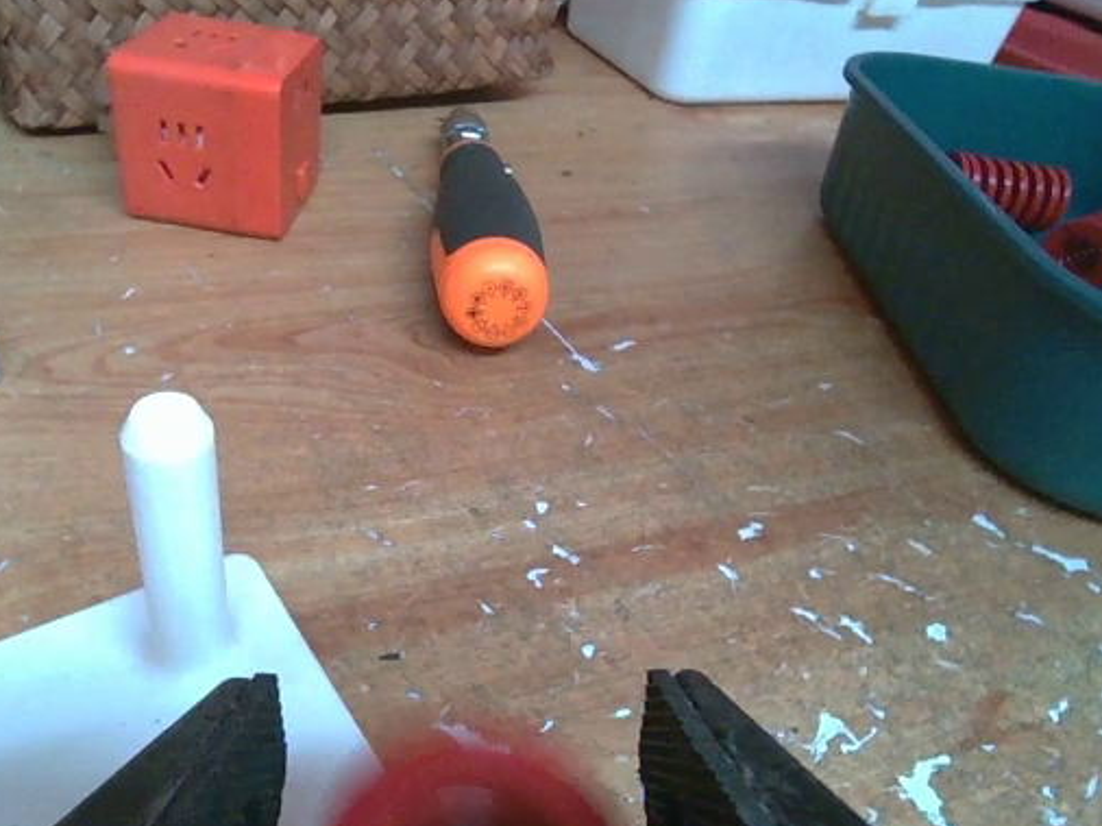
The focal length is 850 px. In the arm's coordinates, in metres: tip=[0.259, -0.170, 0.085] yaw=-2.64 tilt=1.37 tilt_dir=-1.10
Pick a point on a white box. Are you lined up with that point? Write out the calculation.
White box: pixel (698, 33)
Going straight down, the gripper lands at: (444, 790)
Gap right in the image: about 0.130 m
Gap up in the image: about 0.430 m
Image right, in the arm's axes = (cos(yaw), sin(yaw)) = (cos(-2.64), sin(-2.64)) = (-0.877, -0.481)
Image up, in the arm's axes = (-sin(yaw), cos(yaw)) = (0.481, -0.877)
Move = gap right * image right + gap up * image up = 0.130 * (-0.877, -0.481) + 0.430 * (0.481, -0.877) = (0.093, -0.440) m
Goal = tip + move = (0.259, -0.170) + (0.093, -0.440) = (0.352, -0.610) m
Length of the move = sqrt(0.093^2 + (-0.440)^2) = 0.450 m
Lined up (within 0.02 m)? 0.450 >= 0.02, so no
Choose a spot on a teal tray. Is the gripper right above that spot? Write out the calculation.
Teal tray: pixel (1029, 349)
Going straight down, the gripper lands at: (444, 790)
Gap right in the image: about 0.161 m
Gap up in the image: about 0.141 m
Image right, in the arm's axes = (cos(yaw), sin(yaw)) = (cos(-2.64), sin(-2.64)) = (-0.877, -0.481)
Image up, in the arm's axes = (-sin(yaw), cos(yaw)) = (0.481, -0.877)
Move = gap right * image right + gap up * image up = 0.161 * (-0.877, -0.481) + 0.141 * (0.481, -0.877) = (-0.073, -0.201) m
Goal = tip + move = (0.259, -0.170) + (-0.073, -0.201) = (0.186, -0.371) m
Length of the move = sqrt((-0.073)^2 + (-0.201)^2) = 0.214 m
Lined up (within 0.02 m)? 0.214 >= 0.02, so no
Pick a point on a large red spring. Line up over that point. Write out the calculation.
Large red spring: pixel (1033, 192)
Going straight down, the gripper lands at: (444, 790)
Gap right in the image: about 0.265 m
Gap up in the image: about 0.309 m
Image right, in the arm's axes = (cos(yaw), sin(yaw)) = (cos(-2.64), sin(-2.64)) = (-0.877, -0.481)
Image up, in the arm's axes = (-sin(yaw), cos(yaw)) = (0.481, -0.877)
Move = gap right * image right + gap up * image up = 0.265 * (-0.877, -0.481) + 0.309 * (0.481, -0.877) = (-0.084, -0.398) m
Goal = tip + move = (0.259, -0.170) + (-0.084, -0.398) = (0.175, -0.568) m
Length of the move = sqrt((-0.084)^2 + (-0.398)^2) = 0.407 m
Lined up before the move (within 0.02 m)? 0.407 >= 0.02, so no
